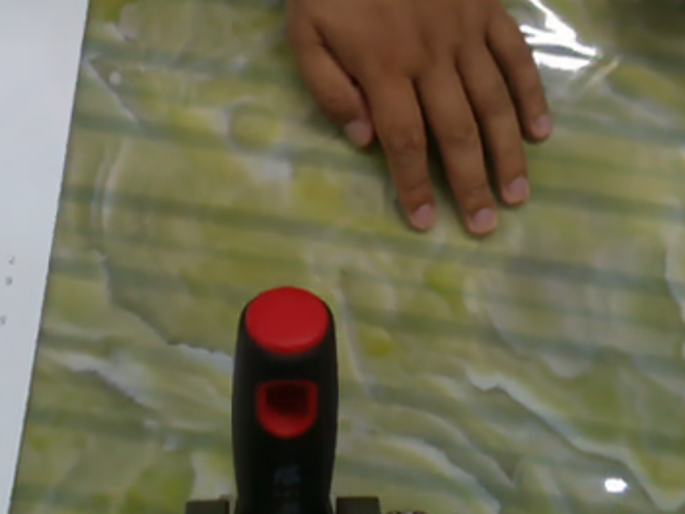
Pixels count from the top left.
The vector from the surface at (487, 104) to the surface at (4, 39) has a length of 26.2 centimetres.
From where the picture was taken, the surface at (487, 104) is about 45.3 centimetres away.
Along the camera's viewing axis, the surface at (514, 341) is 46.9 centimetres out.
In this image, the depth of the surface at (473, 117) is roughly 45.3 centimetres.
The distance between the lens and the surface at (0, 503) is 45.3 centimetres.
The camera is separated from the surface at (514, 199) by 46.7 centimetres.
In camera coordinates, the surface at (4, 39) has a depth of 47.4 centimetres.
